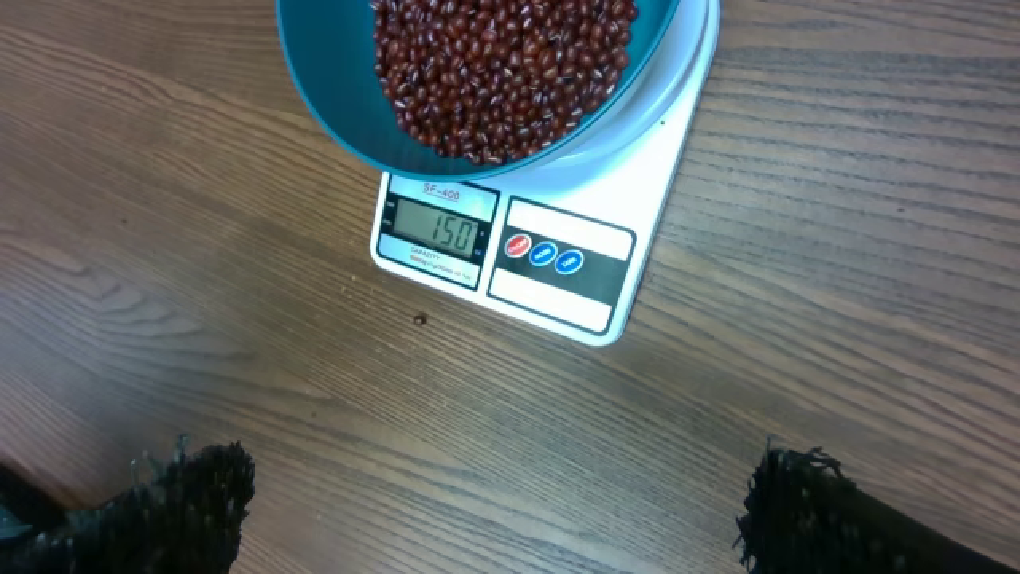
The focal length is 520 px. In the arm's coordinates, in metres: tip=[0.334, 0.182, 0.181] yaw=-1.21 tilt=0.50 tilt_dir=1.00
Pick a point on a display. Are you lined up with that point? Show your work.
Display: pixel (439, 235)
Going straight down, the gripper lands at: (615, 344)
Error right in the picture ~ -0.097 m
Error up in the picture ~ 0.056 m
Picture right, in the arm's axes = (cos(yaw), sin(yaw)) = (cos(-1.21), sin(-1.21)) = (0.353, -0.936)
Picture up, in the arm's axes = (-sin(yaw), cos(yaw)) = (0.936, 0.353)
Move = error right * picture right + error up * picture up = -0.097 * (0.353, -0.936) + 0.056 * (0.936, 0.353) = (0.018, 0.111) m
Goal = tip + move = (0.334, 0.182) + (0.018, 0.111) = (0.352, 0.293) m
Length of the move = sqrt(0.018**2 + 0.111**2) = 0.112 m
Lined up (within 0.02 m)? 0.112 >= 0.02, so no
